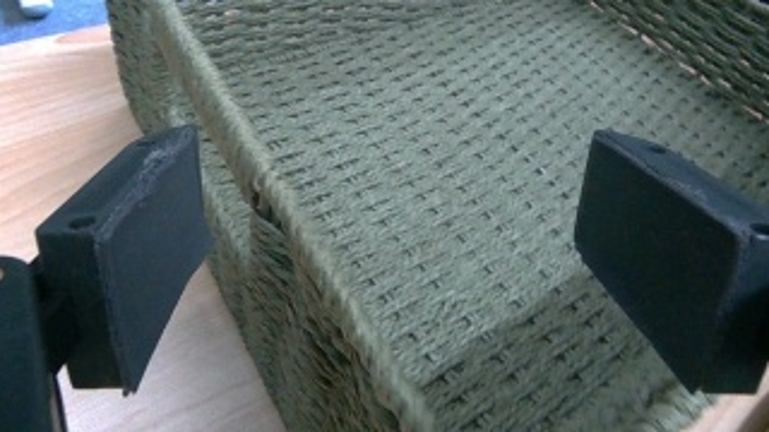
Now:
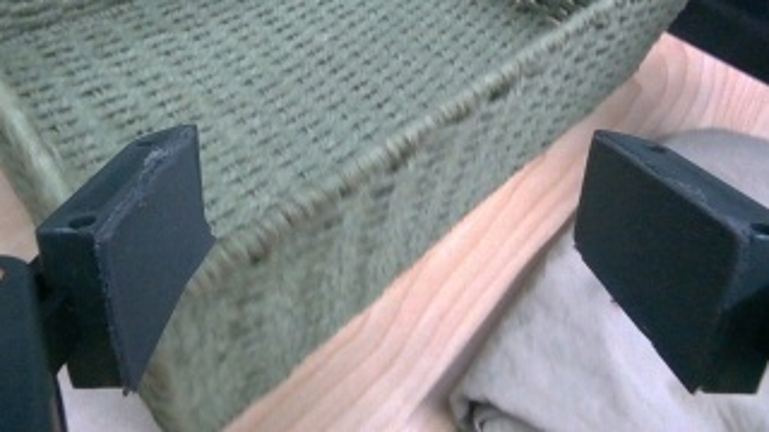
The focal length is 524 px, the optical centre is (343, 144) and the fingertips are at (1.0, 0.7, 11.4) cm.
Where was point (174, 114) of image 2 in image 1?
[351, 179]
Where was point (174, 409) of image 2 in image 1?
out of view
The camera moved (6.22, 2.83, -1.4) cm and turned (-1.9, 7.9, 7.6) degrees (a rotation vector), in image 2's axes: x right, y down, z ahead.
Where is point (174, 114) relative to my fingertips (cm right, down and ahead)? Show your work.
Same point in image 1: (351, 179)
Lens distortion: small
Corrected for the turn = (351, 179) rotated by (1.9, -7.9, -7.6) degrees = (282, 165)
Disparity in x = 282 - 174 = 108 px
Pixels from centre = 282 - 343 = -61 px
Depth = (focal length · move right - pixels from centre · move ahead) / disparity = (524 · 6.22 - (-61) · (-1.4)) / 108 = (3259.28 - 85.4) / 108 = 3173.88 / 108 = 29.4 cm
Right of the camera = (x - centre x) · depth / focal length = (174 - 343) · 29.4 / 524 = -9.5 cm
Down from the camera = (y - centre y) · depth / focal length = (114 - 144) · 29.4 / 524 = -1.7 cm
Offset = (right, down, depth) - fingertips = (-9.5, -1.7, 29.4) - (1.0, 0.7, 11.4) = (-10.5, -2.4, 18.0) cm
If I closed now, would that point be between the fingertips? no
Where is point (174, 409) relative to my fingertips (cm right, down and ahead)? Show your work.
Same point in image 1: out of view, so can't triangulate
Estimated depth ≈ 14.4 cm
Right of the camera = (x - centre x) · depth / focal length = (174 - 343) · 14.4 / 524 = -4.6 cm
Down from the camera = (y - centre y) · depth / focal length = (409 - 144) · 14.4 / 524 = 7.3 cm
Offset = (right, down, depth) - fingertips = (-4.6, 7.3, 14.4) - (1.0, 0.7, 11.4) = (-5.6, 6.6, 3.0) cm
If I closed now, would that point be between the fingertips? no
